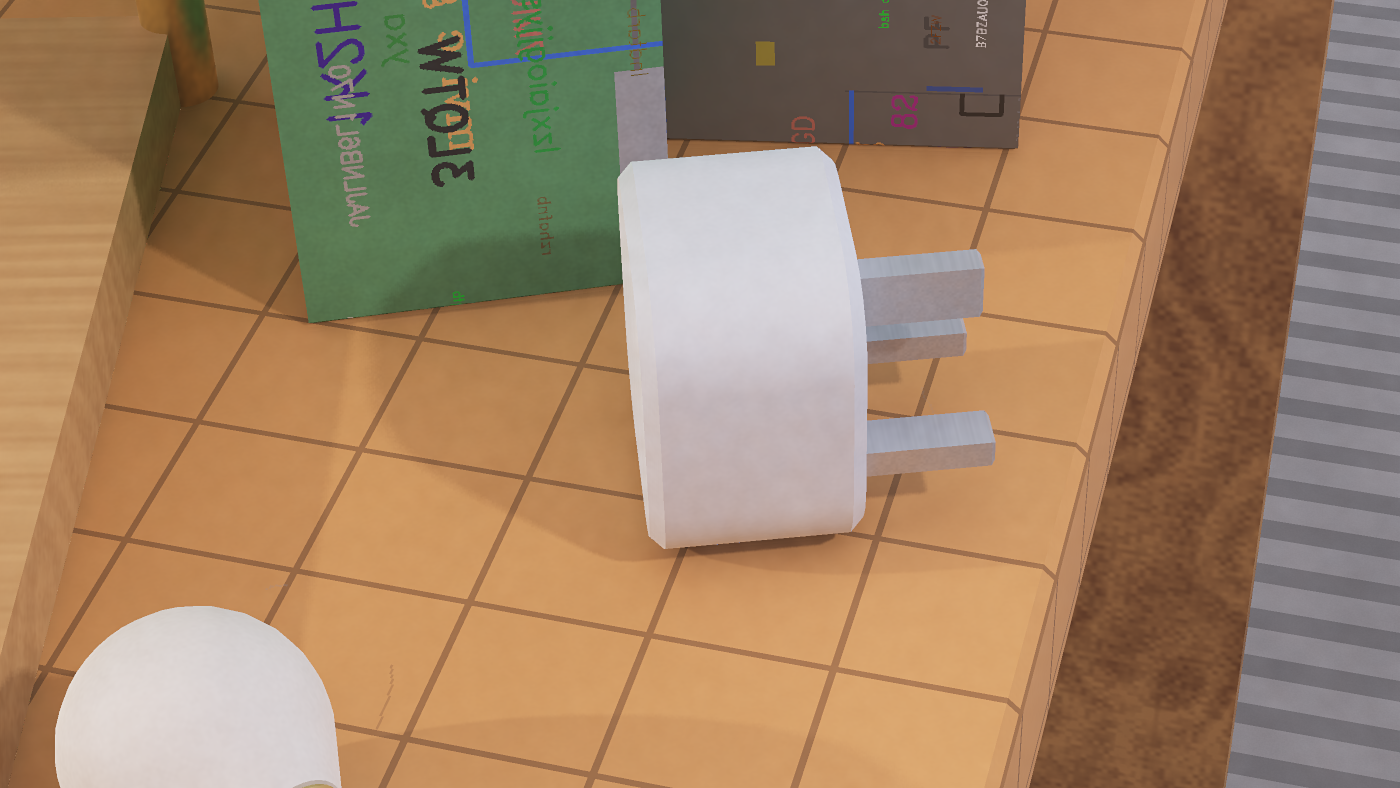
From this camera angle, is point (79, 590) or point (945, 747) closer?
point (945, 747)

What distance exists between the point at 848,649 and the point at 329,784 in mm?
73

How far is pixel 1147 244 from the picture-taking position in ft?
1.41

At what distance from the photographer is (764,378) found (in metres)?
0.35

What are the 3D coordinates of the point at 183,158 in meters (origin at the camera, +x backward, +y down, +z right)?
(-0.445, -0.037, -0.080)

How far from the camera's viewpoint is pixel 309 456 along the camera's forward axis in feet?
1.29

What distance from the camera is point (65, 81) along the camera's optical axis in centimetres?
43.7

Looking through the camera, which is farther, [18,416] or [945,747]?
[18,416]

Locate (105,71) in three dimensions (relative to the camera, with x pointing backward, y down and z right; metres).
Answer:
(-0.438, -0.049, -0.091)

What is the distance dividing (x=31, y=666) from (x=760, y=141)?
145mm

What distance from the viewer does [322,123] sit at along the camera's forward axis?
391 mm

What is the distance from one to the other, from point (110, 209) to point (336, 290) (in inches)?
1.37

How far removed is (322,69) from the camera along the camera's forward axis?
385 mm

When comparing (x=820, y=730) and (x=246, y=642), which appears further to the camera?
(x=820, y=730)

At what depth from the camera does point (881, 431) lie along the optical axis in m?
0.37

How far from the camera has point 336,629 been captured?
0.37 meters

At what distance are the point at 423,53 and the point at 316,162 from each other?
23 mm

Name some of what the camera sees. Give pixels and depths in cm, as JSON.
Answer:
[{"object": "plug", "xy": [776, 348], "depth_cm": 34.8}]
